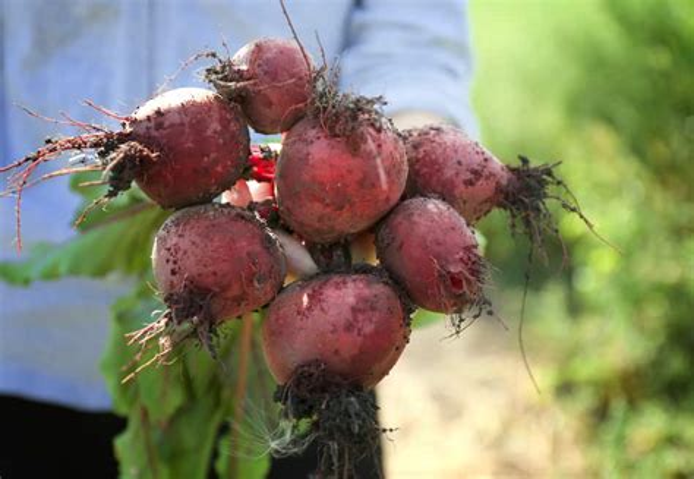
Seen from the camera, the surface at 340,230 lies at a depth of 29 inches.
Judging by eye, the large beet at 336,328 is 29 inches from the camera.
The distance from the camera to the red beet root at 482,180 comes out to 31 inches.
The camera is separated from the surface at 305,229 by 29 inches.
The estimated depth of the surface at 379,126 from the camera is 29 inches.
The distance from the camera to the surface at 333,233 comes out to 29 inches.
